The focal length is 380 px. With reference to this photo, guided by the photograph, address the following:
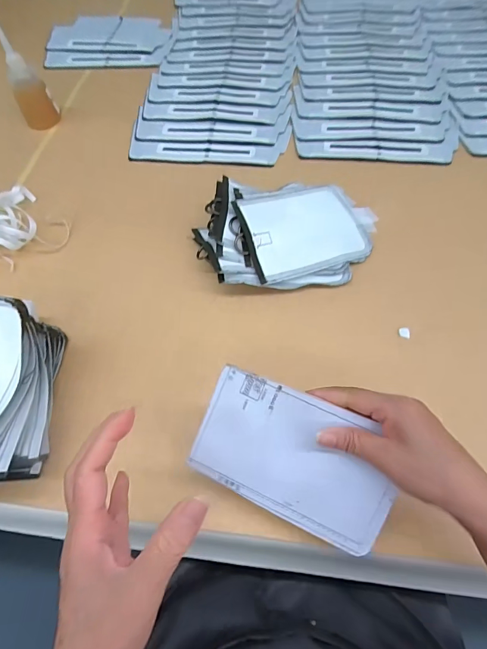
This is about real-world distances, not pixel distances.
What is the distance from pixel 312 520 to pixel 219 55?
89.7 cm

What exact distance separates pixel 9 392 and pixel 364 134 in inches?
26.55

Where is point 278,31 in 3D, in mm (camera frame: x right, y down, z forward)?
(78, -658, 848)

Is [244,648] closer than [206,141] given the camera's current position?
Yes

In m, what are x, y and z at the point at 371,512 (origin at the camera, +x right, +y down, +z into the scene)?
(0.110, 0.163, 0.325)

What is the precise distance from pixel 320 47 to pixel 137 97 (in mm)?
411

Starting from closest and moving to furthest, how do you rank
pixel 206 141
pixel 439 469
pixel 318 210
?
pixel 439 469 < pixel 318 210 < pixel 206 141

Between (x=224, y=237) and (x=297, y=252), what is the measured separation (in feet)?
0.331

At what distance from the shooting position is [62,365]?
0.466 meters

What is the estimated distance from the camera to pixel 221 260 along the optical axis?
493mm

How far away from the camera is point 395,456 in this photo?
290mm

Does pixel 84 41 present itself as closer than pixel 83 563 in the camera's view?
No

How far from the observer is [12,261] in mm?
551

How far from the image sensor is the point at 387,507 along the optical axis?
0.322m

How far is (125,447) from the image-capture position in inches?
15.76

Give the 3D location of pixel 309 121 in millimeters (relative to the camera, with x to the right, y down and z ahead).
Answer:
(121, -374, 693)

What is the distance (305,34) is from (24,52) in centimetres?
61.9

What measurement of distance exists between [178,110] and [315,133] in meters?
0.268

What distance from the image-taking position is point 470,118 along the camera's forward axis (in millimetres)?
675

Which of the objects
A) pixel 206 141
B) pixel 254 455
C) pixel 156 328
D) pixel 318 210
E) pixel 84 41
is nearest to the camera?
pixel 254 455

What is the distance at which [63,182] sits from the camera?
63.2 cm

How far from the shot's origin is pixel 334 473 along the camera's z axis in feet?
1.095

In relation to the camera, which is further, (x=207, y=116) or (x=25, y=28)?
(x=25, y=28)
